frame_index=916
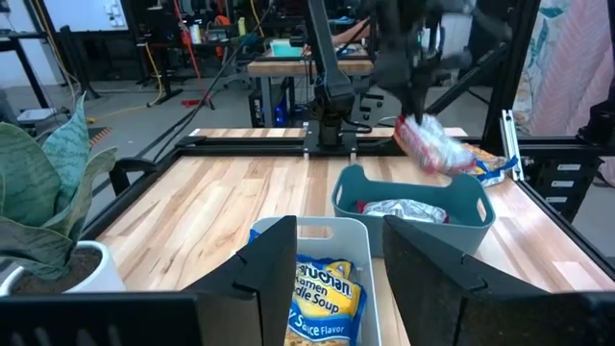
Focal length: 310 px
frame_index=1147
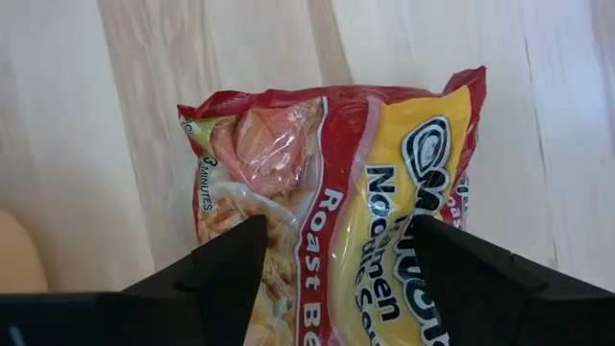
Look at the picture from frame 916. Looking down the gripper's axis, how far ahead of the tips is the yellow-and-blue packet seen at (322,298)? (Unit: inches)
5.6 in
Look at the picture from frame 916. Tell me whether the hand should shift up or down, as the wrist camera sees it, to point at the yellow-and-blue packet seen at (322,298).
Down
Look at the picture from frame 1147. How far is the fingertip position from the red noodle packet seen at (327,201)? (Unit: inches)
0.8 in
